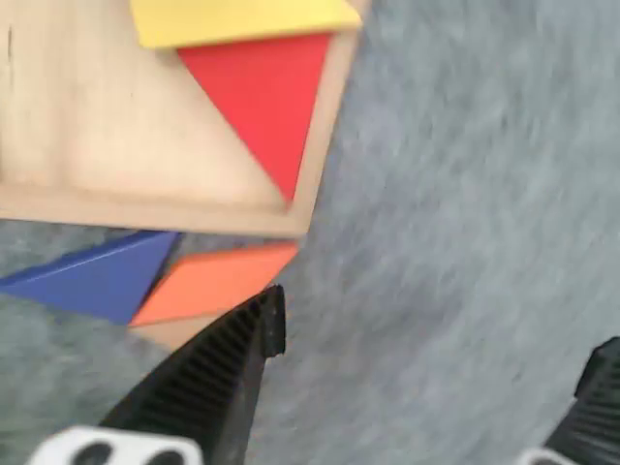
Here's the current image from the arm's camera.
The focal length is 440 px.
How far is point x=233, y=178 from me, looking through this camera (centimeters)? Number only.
17

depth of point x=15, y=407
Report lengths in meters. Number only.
0.18

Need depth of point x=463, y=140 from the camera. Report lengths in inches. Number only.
8

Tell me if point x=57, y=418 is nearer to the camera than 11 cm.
no

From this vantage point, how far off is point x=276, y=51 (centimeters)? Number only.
15

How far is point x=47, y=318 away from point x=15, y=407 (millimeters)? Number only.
47

